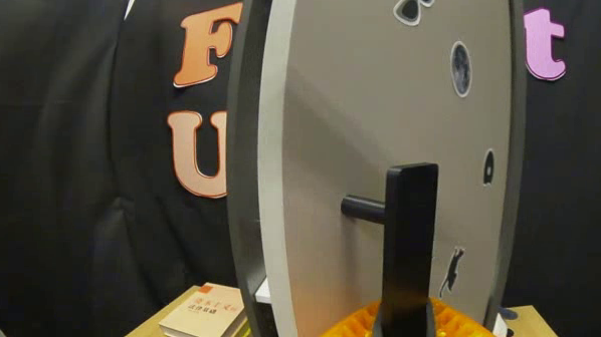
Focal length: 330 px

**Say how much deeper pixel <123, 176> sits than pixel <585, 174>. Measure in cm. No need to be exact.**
33 centimetres

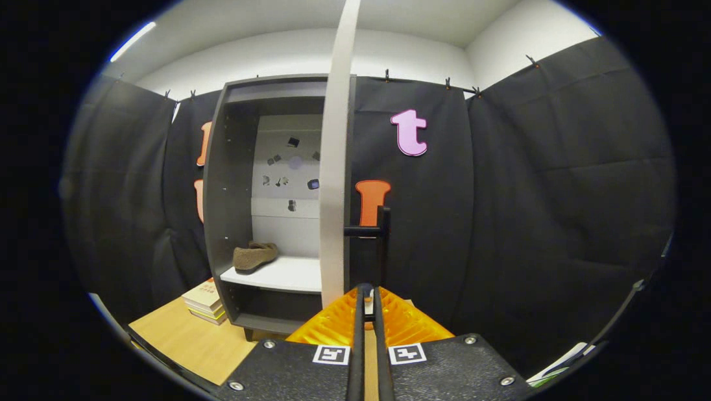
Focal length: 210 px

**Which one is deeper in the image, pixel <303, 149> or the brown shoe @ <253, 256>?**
pixel <303, 149>

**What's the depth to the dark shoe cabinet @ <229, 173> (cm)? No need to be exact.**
57 centimetres

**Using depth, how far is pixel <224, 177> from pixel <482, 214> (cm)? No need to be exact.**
120 centimetres

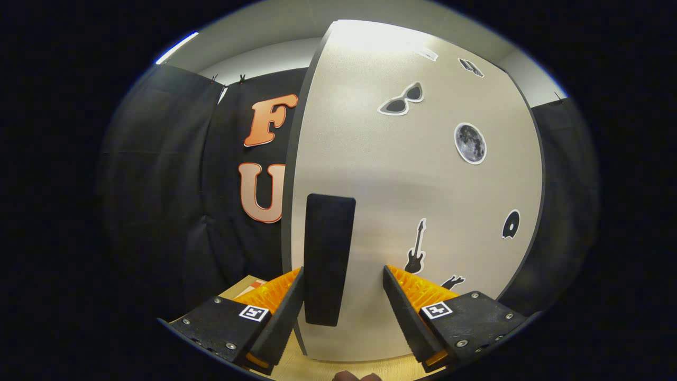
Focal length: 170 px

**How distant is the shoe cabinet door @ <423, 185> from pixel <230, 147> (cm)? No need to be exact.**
100 centimetres

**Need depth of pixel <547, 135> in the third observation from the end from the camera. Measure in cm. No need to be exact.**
79 centimetres

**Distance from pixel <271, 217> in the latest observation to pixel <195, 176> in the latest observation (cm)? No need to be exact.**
80 centimetres

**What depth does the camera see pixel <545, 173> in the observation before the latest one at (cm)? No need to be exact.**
68 centimetres

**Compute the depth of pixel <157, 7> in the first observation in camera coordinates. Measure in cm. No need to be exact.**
105 centimetres

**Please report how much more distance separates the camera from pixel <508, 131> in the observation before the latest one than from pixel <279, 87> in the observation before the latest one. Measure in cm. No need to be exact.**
41 centimetres

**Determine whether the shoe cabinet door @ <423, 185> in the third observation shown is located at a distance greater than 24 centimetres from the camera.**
no

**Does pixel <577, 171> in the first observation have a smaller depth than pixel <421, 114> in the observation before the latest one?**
yes

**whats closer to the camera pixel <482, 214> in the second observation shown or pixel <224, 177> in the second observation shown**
pixel <224, 177> in the second observation shown

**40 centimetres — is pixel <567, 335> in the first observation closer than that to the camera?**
no

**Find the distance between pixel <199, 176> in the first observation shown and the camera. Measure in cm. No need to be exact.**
100 centimetres

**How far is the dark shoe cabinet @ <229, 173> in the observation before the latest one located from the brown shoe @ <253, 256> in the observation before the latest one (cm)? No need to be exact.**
29 centimetres

